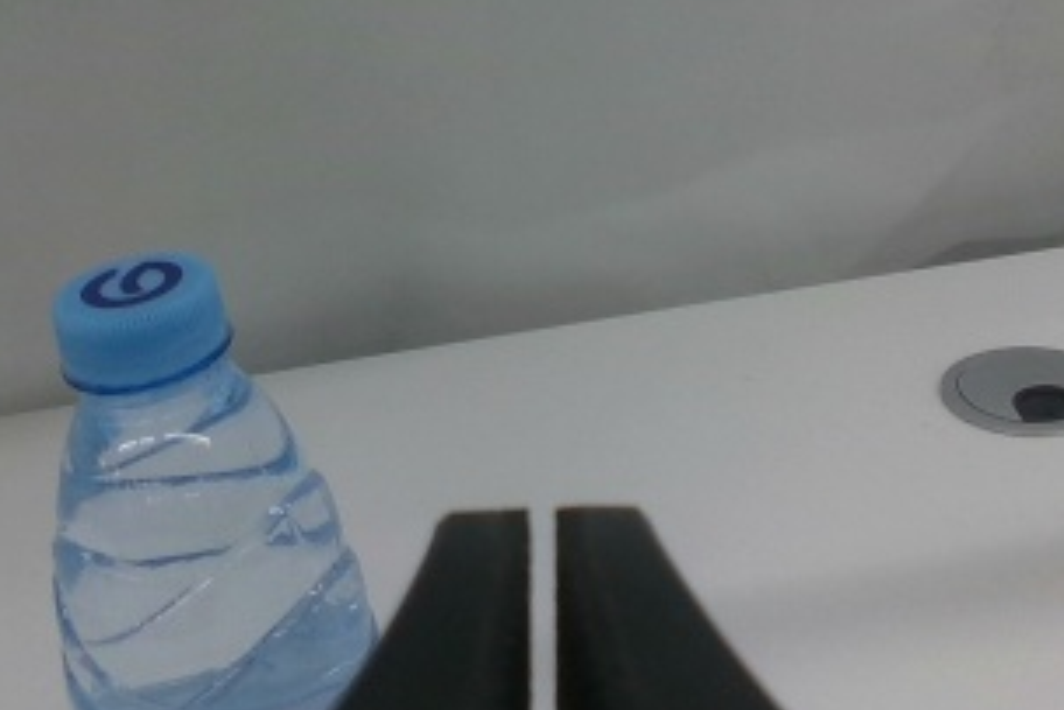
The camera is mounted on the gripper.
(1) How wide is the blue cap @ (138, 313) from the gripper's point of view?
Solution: About 1.2 in, judging by the image.
